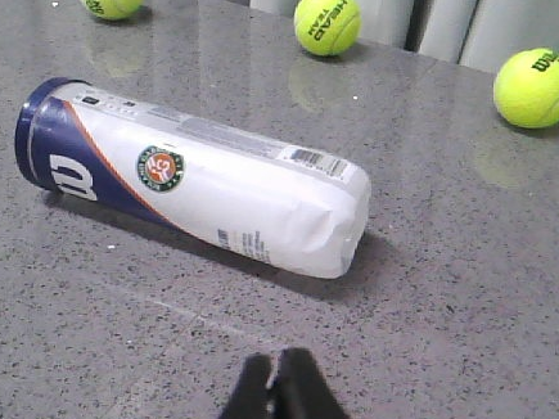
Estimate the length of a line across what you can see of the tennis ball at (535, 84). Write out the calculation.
True span ≈ 6.5 cm
Edges: (535, 49), (535, 127)
Apparent span = 127 − 49 = 78 px
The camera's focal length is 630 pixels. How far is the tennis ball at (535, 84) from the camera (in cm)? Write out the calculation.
Distance from the camera = focal length × true span / apparent span = 630 × 6.5 / 78 = 52.5 cm
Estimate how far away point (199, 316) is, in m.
0.35
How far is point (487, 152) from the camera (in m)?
0.53
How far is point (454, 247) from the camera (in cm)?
42.3
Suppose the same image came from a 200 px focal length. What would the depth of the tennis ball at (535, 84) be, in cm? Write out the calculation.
Distance from the camera = focal length × true span / apparent span = 200 × 6.5 / 78 = 16.7 cm
